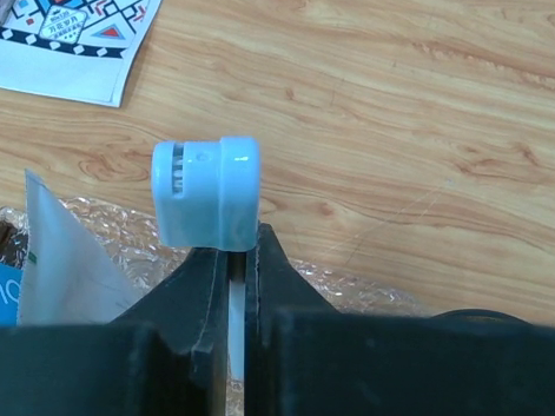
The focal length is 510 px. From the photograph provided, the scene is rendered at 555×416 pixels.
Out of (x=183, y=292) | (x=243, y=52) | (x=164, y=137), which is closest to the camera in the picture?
(x=183, y=292)

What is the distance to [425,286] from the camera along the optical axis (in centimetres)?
31.5

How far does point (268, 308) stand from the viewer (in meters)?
0.087

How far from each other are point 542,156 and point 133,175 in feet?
0.877

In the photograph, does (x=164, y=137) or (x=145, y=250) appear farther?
(x=164, y=137)

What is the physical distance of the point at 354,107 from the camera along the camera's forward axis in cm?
34.3

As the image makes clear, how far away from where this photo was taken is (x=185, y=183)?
0.100 metres

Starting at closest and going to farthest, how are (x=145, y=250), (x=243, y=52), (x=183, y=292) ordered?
1. (x=183, y=292)
2. (x=145, y=250)
3. (x=243, y=52)

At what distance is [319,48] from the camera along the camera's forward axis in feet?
1.159

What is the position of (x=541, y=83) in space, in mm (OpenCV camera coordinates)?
(182, -87, 360)

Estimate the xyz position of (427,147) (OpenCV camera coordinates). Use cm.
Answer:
(9.7, -4.0, 33.9)

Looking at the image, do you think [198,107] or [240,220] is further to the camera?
[198,107]

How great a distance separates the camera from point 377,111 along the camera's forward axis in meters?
0.344

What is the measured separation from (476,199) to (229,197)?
0.876 ft

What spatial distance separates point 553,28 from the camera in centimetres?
37.3

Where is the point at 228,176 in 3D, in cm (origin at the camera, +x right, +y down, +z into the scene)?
(-1.0, -0.6, 10.1)

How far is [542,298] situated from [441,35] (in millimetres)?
187

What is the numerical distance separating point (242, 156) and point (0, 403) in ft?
0.247

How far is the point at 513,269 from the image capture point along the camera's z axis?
32.2cm

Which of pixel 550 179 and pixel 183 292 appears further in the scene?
pixel 550 179

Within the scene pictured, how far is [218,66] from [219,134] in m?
0.052

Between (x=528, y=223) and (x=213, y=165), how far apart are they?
286mm

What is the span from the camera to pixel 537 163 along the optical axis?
34.3 centimetres
